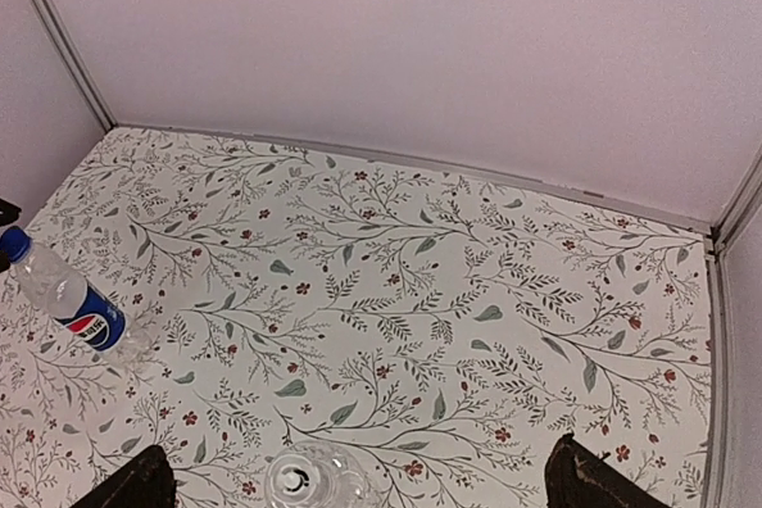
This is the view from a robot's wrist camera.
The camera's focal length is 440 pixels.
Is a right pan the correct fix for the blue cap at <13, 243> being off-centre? no
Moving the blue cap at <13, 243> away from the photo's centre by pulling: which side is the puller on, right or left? left
